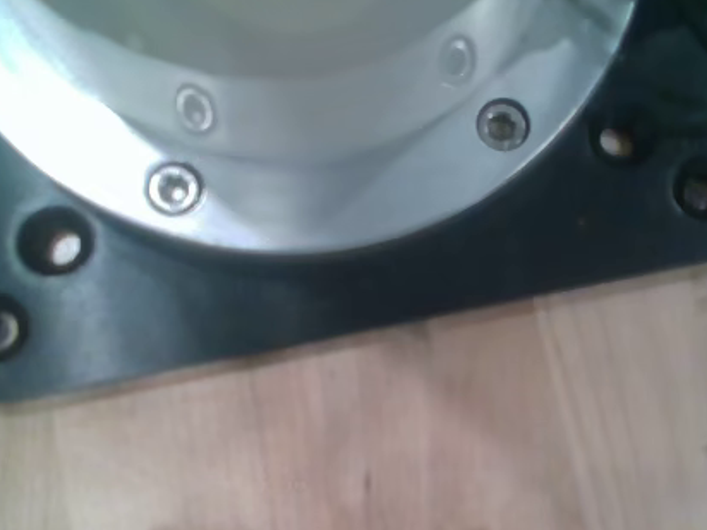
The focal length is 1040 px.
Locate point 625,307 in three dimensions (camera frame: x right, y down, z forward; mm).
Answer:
(47, 7, 180)

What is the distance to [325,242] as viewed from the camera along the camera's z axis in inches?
6.62

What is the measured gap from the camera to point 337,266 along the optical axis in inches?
7.03

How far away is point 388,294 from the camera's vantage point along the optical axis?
17.8cm

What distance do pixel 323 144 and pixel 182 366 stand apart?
44 mm

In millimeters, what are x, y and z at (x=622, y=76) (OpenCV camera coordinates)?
(47, -33, 183)

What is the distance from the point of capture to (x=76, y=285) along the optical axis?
180mm

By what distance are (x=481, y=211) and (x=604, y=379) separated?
0.118 feet

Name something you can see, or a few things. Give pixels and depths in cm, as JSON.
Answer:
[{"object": "black arm base plate", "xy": [338, 278], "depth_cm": 17.8}]

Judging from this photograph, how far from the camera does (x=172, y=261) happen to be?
0.18m

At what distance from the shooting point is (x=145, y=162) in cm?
17.1

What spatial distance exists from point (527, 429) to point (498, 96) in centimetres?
5.6

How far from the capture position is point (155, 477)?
0.583 feet

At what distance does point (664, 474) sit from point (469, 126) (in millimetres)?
68

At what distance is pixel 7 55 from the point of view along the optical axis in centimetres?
17.5
